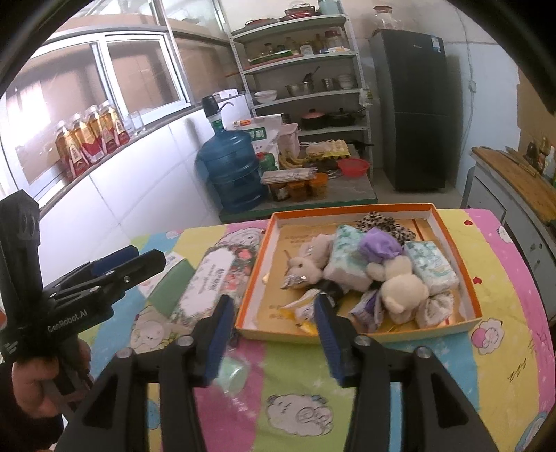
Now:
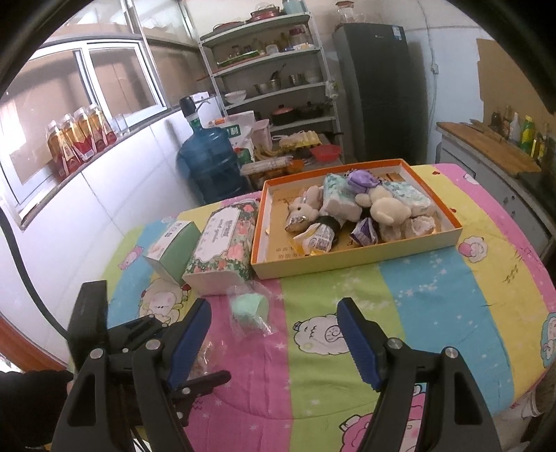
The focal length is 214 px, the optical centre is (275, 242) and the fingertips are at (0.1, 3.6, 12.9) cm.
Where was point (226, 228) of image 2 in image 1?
[215, 279]
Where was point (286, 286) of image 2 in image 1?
[270, 354]
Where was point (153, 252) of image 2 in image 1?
[143, 286]
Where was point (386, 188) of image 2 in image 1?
[407, 255]
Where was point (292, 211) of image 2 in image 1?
[292, 267]
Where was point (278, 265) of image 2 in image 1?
[264, 334]
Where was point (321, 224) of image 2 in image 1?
[321, 292]
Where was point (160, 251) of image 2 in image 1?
[150, 288]
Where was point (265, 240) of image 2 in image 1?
[260, 292]
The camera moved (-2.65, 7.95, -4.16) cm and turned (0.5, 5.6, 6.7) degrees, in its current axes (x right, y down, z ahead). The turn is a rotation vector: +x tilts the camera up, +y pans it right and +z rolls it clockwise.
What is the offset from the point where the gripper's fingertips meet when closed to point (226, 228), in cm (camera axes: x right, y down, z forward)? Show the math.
Match in image 1: (215, 279)
Lens distortion: small
Without the rotation = (215, 279) rotated by (-0.5, -5.6, -6.7) degrees = (197, 290)
Disparity in y = 290 - 228 = 62 px
Pixels from centre = 290 - 242 = 48 px
Depth = (focal length * move down - pixels from centre * move ahead) / disparity = (214 * 7.95 - 48 * (-4.16)) / 62 = (1701.3 - (-199.68)) / 62 = 1900.98 / 62 = 30.7 cm
Right of the camera ~ -7.2 cm
Down from the camera ~ -2.1 cm
Offset = (right, down, depth) - fingertips = (-7.2, -2.1, 30.7) - (0.1, 3.6, 12.9) = (-7.3, -5.7, 17.8) cm
If I closed now, would that point be between the fingertips? no
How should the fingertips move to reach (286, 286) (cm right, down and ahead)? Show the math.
Match in image 1: (270, 354)
Lens distortion: too large to triangulate
Estimated depth ~ 27.2 cm
Right of the camera = (x - centre x) * depth / focal length = (286 - 275) * 27.2 / 214 = 1.4 cm
Down from the camera = (y - centre y) * depth / focal length = (286 - 242) * 27.2 / 214 = 5.6 cm
Offset = (right, down, depth) - fingertips = (1.4, 5.6, 27.2) - (0.1, 3.6, 12.9) = (1.3, 2.0, 14.3) cm
If I closed now, would that point be between the fingertips? no
